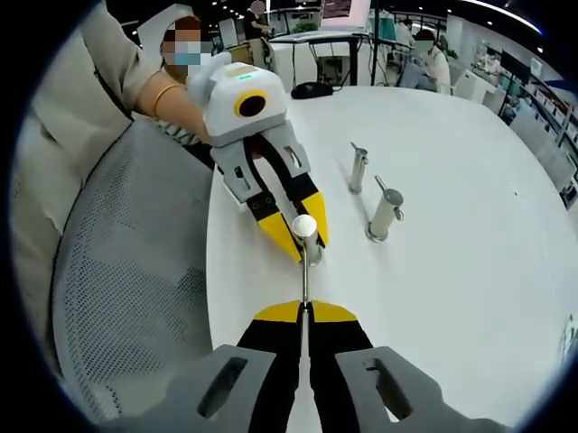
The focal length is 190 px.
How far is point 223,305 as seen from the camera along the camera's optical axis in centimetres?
17.6

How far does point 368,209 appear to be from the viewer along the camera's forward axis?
22.2 centimetres

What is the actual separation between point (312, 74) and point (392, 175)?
1990mm

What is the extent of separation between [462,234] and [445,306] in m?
0.104

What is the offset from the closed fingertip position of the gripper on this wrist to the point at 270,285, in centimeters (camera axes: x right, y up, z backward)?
(-3.4, -0.6, -5.9)

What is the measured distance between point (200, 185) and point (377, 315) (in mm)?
302

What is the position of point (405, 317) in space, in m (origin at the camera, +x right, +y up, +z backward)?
(0.105, -0.098, -0.150)

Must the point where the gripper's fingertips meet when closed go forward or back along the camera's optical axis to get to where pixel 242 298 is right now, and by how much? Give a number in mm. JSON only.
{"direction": "forward", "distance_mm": 54}

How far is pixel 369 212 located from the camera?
0.722ft

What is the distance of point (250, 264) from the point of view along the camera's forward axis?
0.199 m

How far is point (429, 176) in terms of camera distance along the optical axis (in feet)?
0.798

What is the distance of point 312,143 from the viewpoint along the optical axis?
303mm

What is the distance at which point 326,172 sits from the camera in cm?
26.2

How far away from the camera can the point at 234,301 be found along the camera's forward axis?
177 mm

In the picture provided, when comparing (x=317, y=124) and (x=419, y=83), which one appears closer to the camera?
(x=317, y=124)

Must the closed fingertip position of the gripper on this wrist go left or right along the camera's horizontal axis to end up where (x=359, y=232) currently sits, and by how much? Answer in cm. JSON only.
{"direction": "right", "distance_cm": 6.3}

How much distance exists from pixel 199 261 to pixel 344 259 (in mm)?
211

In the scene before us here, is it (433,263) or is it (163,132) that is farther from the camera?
(163,132)

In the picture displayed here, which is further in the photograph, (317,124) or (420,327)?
(317,124)

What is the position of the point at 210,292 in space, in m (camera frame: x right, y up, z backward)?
(-0.099, -0.082, -0.184)

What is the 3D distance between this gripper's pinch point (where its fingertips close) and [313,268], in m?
0.067

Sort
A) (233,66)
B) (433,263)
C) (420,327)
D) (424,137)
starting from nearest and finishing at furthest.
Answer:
(233,66) → (420,327) → (433,263) → (424,137)

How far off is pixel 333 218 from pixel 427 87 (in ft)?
7.054

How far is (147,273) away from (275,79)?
0.249 meters

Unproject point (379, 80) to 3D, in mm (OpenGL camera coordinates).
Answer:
(909, 1579, -1623)

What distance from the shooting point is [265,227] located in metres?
0.156

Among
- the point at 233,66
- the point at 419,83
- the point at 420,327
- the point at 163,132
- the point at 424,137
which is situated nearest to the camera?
the point at 233,66
